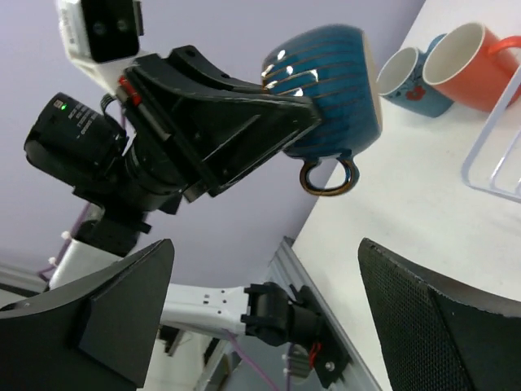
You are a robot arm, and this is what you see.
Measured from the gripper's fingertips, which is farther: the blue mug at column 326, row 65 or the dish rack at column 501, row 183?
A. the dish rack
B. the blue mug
A

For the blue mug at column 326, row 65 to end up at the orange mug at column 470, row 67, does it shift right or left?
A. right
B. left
A

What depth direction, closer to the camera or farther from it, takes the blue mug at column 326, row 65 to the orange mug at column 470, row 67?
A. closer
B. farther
B

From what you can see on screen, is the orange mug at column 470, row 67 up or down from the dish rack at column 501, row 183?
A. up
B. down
A

